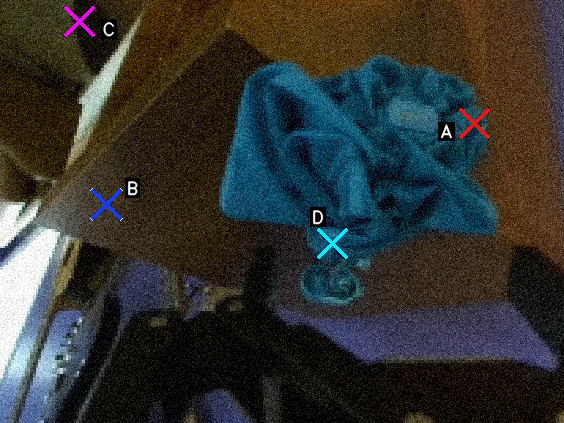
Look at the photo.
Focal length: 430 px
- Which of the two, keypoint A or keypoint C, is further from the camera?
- keypoint C
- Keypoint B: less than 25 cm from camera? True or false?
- false
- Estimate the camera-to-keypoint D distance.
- about 21.6 cm
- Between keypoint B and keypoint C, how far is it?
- about 195.6 cm
